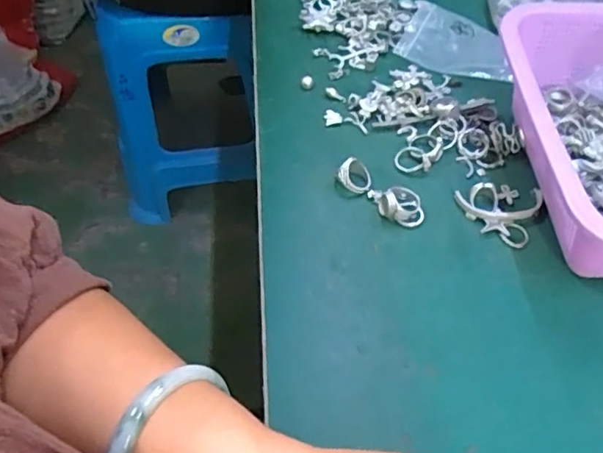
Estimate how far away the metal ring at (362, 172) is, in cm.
38.8
